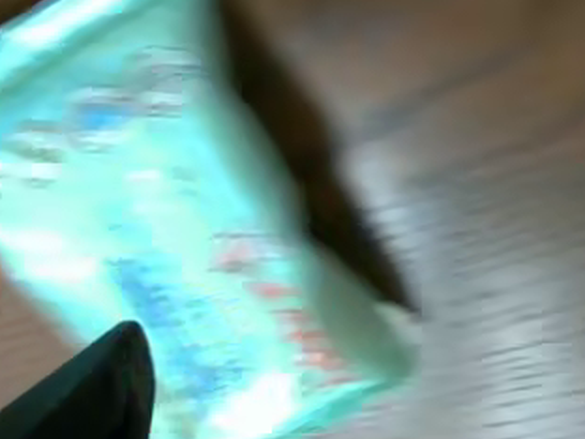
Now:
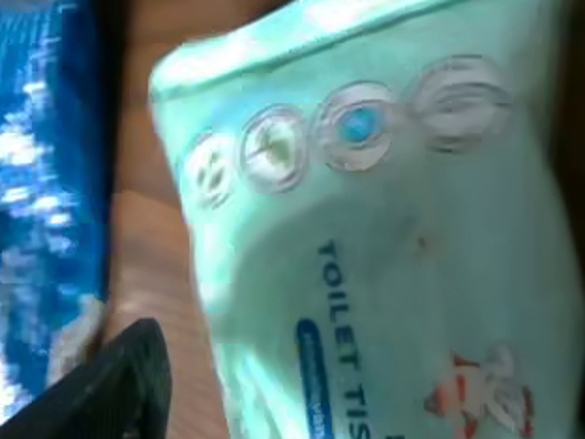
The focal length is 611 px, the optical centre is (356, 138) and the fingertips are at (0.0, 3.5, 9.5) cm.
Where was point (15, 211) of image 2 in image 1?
out of view
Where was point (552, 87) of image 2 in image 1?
[229, 55]
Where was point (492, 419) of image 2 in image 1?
[264, 259]
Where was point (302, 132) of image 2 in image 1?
[54, 135]
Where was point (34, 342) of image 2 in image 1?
out of view
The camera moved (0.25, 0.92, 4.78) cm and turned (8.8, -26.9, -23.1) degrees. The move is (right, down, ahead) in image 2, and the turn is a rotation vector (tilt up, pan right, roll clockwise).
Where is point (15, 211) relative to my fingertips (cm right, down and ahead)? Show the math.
In image 1: out of view, so can't triangulate
Estimated depth ~ 17.4 cm
Right of the camera = (x - centre x) * depth / focal length = (15 - 356) * 17.4 / 611 = -9.7 cm
Down from the camera = (y - centre y) * depth / focal length = (211 - 138) * 17.4 / 611 = 2.1 cm
From the fingertips = (right, down, depth) - fingertips = (-9.7, 2.1, 17.4) - (0.0, 3.5, 9.5) = (-9.7, -1.4, 7.9) cm
Between the fingers? no
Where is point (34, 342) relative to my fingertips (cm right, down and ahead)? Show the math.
In image 1: out of view, so can't triangulate
Estimated depth ~ 18.2 cm
Right of the camera ~ -9.7 cm
Down from the camera ~ 6.2 cm
From the fingertips = (right, down, depth) - fingertips = (-9.7, 6.2, 18.2) - (0.0, 3.5, 9.5) = (-9.7, 2.7, 8.7) cm
Between the fingers? no
